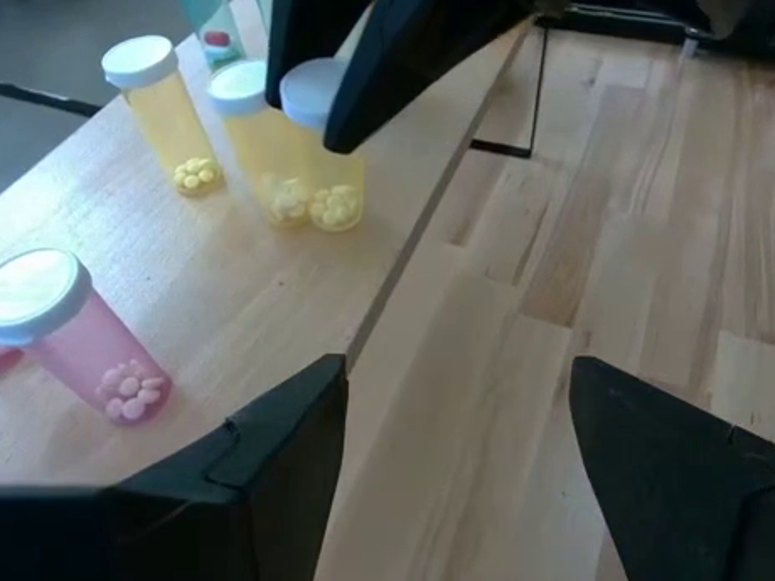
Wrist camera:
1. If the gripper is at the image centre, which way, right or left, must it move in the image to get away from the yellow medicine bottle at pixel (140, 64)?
right
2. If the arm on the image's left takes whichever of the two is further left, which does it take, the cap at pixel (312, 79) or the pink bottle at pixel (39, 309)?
the pink bottle
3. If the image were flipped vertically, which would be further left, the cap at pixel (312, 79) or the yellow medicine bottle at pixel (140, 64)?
the yellow medicine bottle
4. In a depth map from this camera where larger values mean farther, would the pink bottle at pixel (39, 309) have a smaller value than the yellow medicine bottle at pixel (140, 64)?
yes
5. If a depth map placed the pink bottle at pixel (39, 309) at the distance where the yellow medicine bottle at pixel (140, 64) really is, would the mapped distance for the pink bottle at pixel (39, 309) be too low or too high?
too high
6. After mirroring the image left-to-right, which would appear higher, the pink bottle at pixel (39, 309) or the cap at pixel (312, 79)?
the cap
